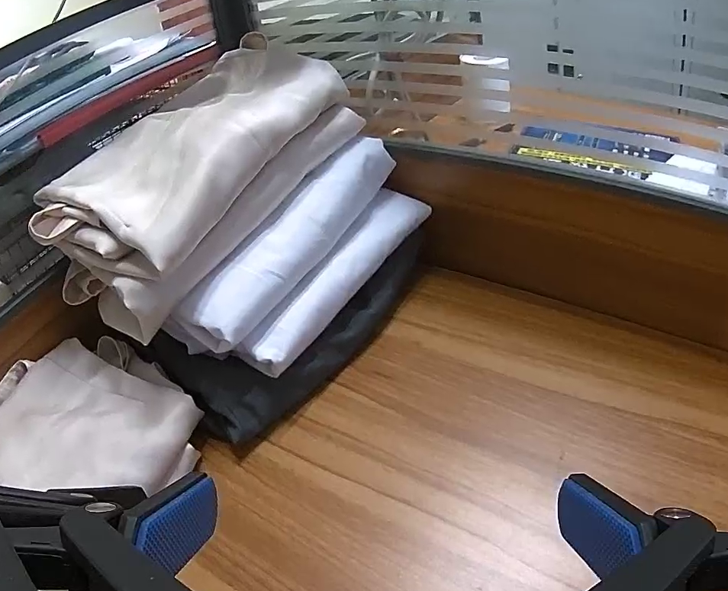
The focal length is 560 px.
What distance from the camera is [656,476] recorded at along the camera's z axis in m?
0.374

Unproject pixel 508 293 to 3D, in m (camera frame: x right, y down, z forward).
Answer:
(0.142, -0.003, 0.557)

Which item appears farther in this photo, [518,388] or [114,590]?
[518,388]

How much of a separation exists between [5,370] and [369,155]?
0.387 metres

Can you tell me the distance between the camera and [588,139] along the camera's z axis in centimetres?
44.1

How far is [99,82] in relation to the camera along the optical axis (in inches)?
18.85

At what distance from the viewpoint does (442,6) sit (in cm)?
44.8

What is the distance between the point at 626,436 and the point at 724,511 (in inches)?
3.95

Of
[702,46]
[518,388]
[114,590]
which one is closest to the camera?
[114,590]

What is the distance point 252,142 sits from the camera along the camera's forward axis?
0.442 metres

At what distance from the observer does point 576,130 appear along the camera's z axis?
444mm

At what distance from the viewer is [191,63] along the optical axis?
1.805ft

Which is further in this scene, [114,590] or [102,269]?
[102,269]

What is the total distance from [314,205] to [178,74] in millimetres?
221

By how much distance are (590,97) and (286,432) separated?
36.9 cm

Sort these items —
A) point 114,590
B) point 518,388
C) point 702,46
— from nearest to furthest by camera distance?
point 114,590, point 702,46, point 518,388

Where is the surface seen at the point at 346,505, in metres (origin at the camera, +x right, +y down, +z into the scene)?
(-0.014, 0.152, 0.399)

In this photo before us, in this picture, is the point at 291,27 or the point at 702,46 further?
the point at 291,27

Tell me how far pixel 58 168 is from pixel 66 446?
247mm

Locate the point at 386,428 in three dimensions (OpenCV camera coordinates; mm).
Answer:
(18, 106, 451)

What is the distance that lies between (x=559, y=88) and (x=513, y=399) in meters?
0.260

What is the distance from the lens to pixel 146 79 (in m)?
0.516

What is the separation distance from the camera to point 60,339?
48.6cm
